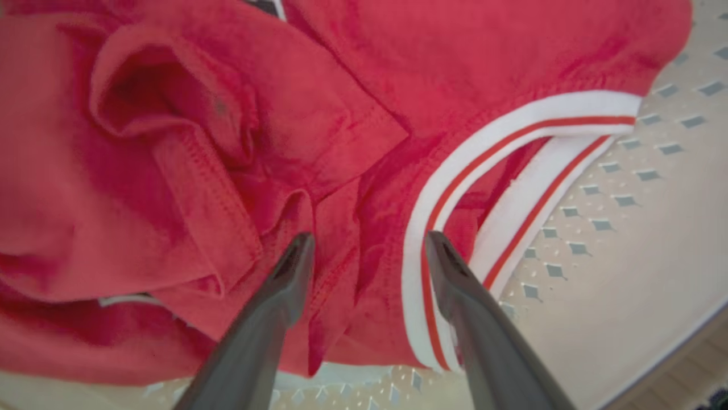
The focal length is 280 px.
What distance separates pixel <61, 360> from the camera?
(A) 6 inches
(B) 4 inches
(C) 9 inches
B
